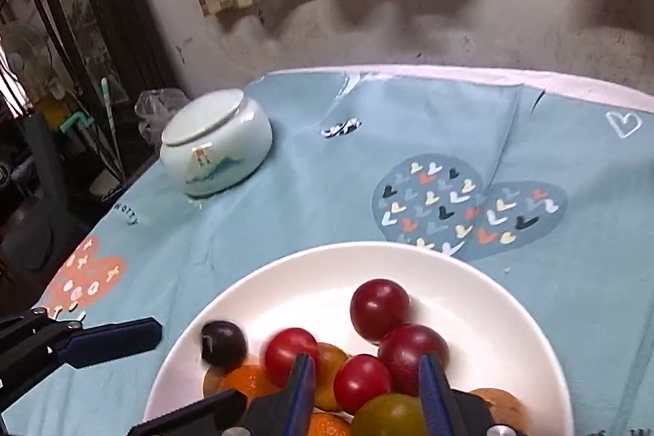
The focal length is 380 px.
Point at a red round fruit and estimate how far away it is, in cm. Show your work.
Pixel: (379, 305)
Edges: (353, 325), (403, 289)
Size in pixels = √((403 − 353)² + (325 − 289)²) = 62 px
Actual size ≈ 3.7 cm
Depth = focal length × actual size / size in pixels = 380 × 3.7 / 62 = 22.7 cm
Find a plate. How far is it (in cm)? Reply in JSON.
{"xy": [500, 348], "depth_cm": 20.5}
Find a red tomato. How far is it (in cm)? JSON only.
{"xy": [361, 378], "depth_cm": 17.9}
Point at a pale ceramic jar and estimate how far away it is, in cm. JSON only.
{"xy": [216, 140], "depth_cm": 35.9}
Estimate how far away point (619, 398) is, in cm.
18.3
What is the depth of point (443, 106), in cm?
40.8
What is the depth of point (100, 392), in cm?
26.3
